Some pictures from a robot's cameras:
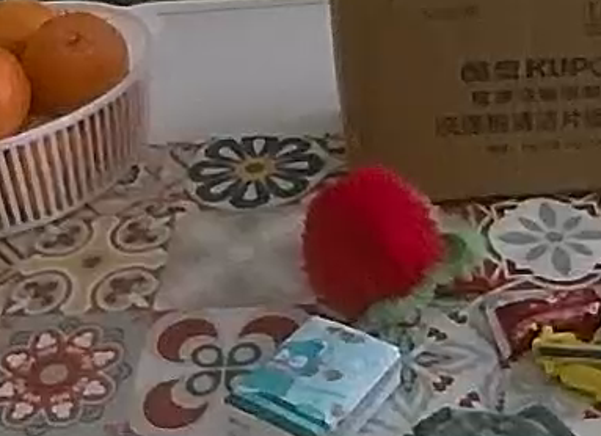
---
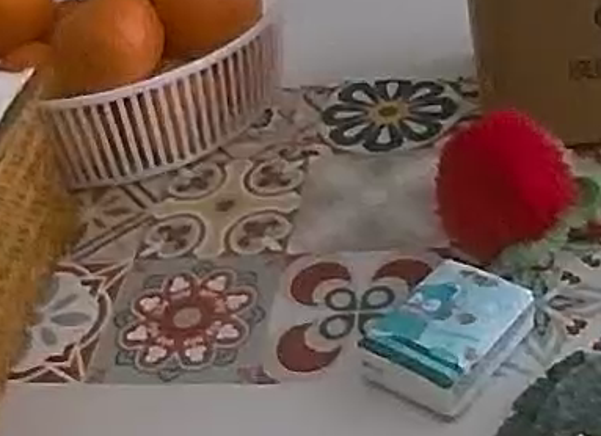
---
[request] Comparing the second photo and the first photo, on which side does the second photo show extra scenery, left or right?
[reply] left
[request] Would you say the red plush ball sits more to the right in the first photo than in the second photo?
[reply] no
